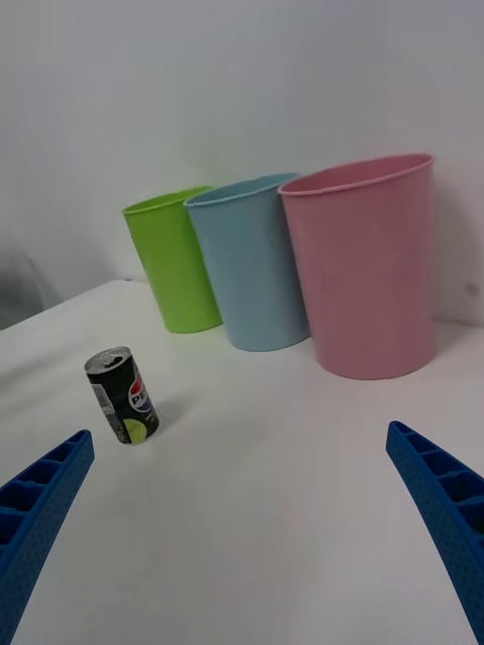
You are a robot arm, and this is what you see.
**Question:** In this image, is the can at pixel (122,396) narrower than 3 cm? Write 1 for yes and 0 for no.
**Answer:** 0

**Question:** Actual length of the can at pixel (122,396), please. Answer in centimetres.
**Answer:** Around 11.3 cm, longest side.

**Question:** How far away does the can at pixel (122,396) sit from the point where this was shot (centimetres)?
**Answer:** It's 43.0 cm away.

